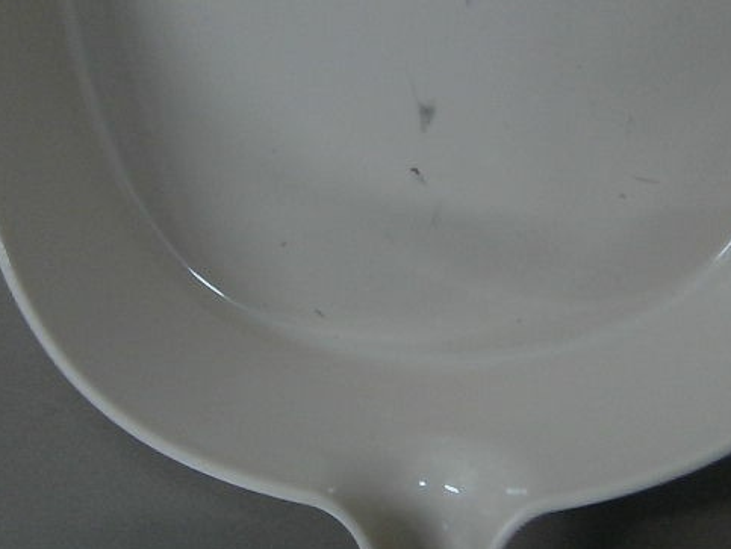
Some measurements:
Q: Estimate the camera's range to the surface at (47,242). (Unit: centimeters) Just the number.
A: 19.9
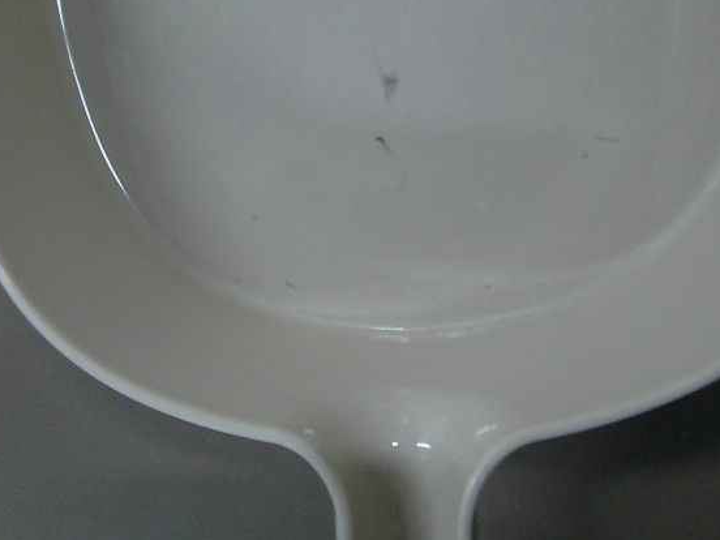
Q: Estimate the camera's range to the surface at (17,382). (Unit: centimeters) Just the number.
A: 20.9
